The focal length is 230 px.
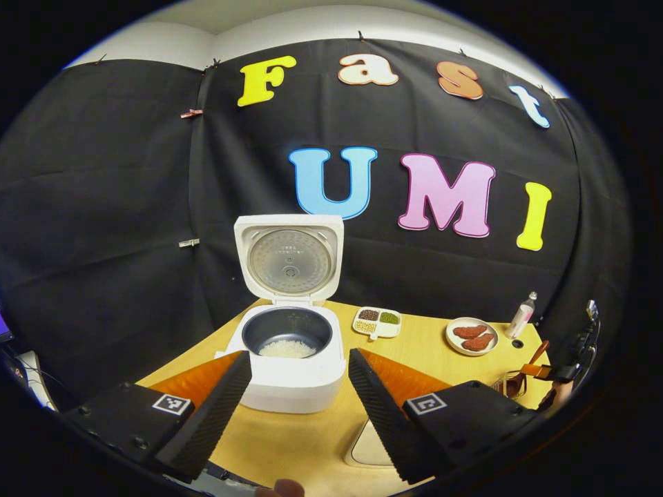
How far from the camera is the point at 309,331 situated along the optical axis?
553 mm

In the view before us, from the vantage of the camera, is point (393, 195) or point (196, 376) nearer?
point (196, 376)

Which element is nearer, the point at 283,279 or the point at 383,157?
the point at 283,279

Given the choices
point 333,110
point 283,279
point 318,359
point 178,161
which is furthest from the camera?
point 178,161

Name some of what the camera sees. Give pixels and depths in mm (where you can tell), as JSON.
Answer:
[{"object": "spoon", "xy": [538, 354]}, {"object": "white rice cooker", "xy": [288, 382], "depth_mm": 271}]

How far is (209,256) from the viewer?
3.140 ft

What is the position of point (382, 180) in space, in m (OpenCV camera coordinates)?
(0.182, -0.266, 0.723)

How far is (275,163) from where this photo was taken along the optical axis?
2.586ft

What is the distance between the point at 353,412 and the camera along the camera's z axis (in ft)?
1.141

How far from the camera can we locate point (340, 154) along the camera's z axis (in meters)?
0.725

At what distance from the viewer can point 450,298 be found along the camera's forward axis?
0.777 m

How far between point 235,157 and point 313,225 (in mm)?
649

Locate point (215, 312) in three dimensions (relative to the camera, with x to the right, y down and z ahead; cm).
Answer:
(-59.8, 38.4, 99.9)

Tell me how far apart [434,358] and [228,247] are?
0.969 m

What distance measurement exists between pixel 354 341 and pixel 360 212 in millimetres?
491

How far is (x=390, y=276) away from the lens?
82.4 centimetres

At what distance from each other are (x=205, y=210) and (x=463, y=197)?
1.080 metres

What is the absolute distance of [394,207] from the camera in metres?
0.742
